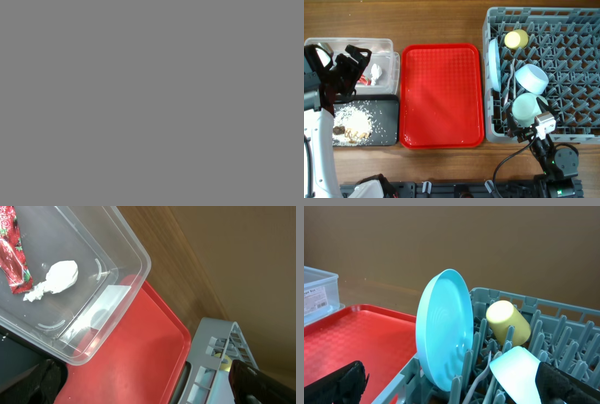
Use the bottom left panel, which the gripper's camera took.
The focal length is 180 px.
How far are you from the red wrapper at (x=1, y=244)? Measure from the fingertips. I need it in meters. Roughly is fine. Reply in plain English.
The Euclidean distance from the gripper fingertips to the red wrapper at (x=1, y=244) is 0.24 meters.
